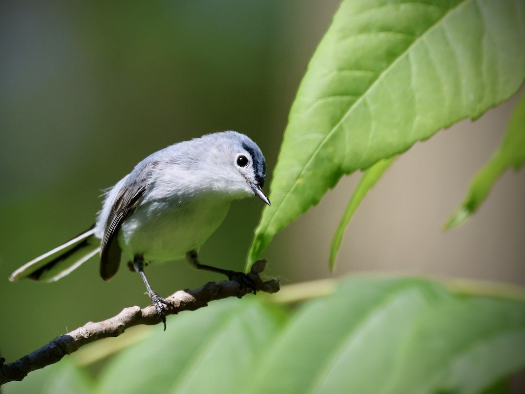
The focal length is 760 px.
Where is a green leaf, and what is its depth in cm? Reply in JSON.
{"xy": [356, 201], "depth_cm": 21.7}
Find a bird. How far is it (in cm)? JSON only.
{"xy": [164, 210], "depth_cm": 29.7}
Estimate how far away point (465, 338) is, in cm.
22.1
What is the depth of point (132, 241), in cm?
30.7
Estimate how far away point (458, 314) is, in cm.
22.8
